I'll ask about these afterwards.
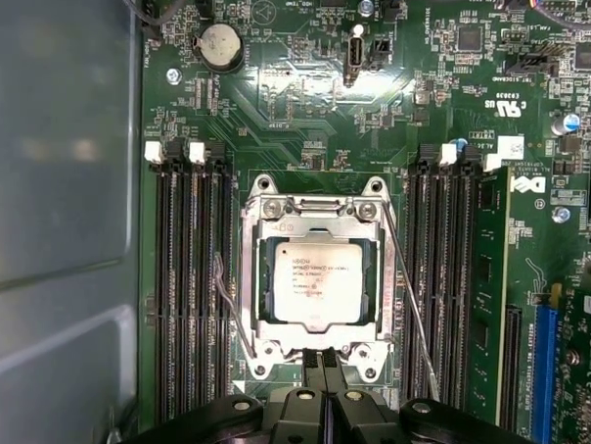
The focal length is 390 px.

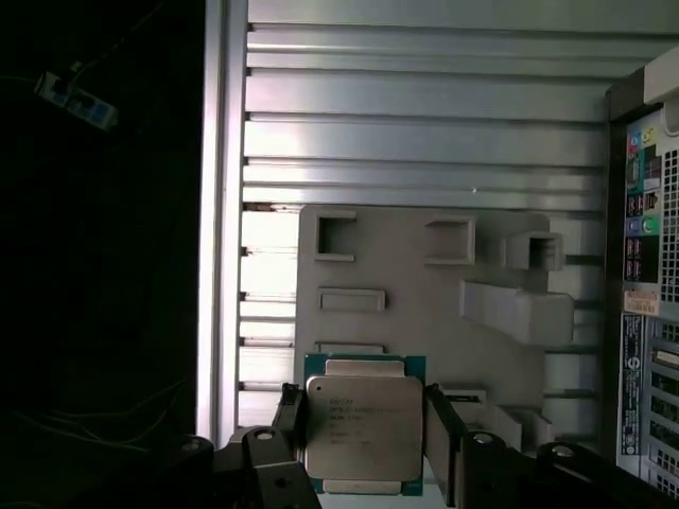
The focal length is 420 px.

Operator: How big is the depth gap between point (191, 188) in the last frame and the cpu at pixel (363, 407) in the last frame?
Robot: 41.1 in.
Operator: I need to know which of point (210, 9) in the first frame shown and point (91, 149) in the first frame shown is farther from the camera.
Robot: Point (210, 9) in the first frame shown.
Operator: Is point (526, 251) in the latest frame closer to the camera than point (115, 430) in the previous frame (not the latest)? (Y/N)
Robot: N.
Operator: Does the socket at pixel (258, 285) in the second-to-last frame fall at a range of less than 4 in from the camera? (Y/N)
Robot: N.
